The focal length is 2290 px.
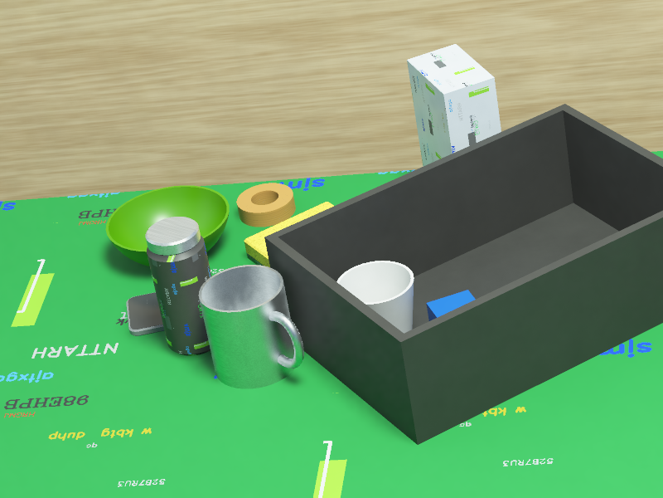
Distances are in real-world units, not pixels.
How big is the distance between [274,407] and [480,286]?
27.4 centimetres

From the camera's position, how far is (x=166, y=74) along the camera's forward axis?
3.006 meters

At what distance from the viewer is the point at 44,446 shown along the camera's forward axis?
2286mm

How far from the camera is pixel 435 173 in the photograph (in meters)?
2.403

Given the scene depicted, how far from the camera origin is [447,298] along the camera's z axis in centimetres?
231.4

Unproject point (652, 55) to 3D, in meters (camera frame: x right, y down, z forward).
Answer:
(0.409, -0.247, 2.912)

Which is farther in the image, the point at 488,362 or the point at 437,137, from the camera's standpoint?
the point at 437,137

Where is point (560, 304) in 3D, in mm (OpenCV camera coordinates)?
(223, 54, 2220)

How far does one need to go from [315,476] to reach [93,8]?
3.260ft

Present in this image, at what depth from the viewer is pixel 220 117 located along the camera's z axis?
303.2 centimetres

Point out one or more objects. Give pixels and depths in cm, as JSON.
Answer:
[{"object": "jar", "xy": [180, 281], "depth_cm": 233.0}, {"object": "bowl", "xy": [165, 205], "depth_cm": 260.6}]

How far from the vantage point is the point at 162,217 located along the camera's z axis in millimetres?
2604

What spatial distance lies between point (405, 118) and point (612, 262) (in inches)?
31.82

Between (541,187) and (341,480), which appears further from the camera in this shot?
(541,187)

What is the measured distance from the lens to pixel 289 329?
2267mm

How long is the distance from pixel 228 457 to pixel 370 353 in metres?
0.172

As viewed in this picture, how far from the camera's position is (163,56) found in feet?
9.818
